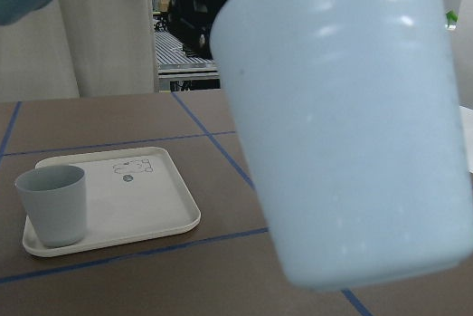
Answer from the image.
If the pale grey-blue plastic IKEA cup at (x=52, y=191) swapped spots with whatever lies at the centre of the frame, would the pale grey-blue plastic IKEA cup head left or right?
right
The pale grey-blue plastic IKEA cup gets reached by a sideways scan starting at the image centre if the scan goes which way, right or left?
left
